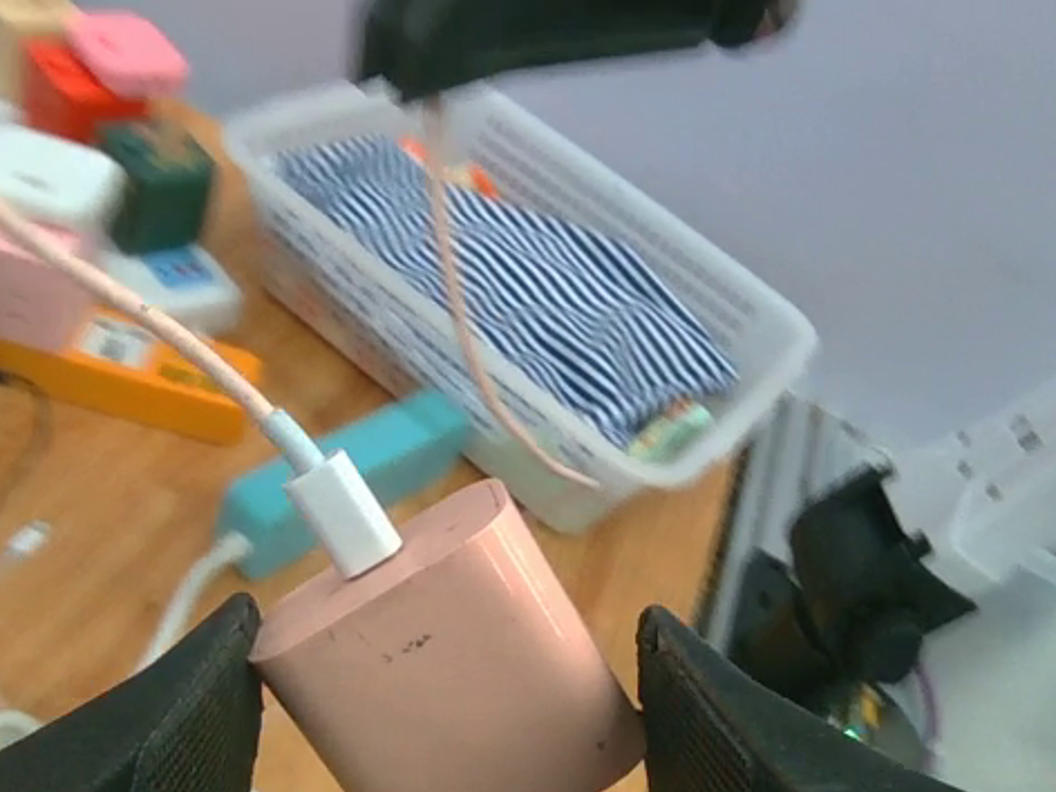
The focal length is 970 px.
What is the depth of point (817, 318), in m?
0.763
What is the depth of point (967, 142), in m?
0.652
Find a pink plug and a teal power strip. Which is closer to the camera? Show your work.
Pink plug: pixel (121, 45), depth ≈ 58.7 cm
Teal power strip: pixel (403, 439), depth ≈ 52.7 cm
Depths: 52.7 < 58.7
Closer: teal power strip
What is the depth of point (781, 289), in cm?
75.9
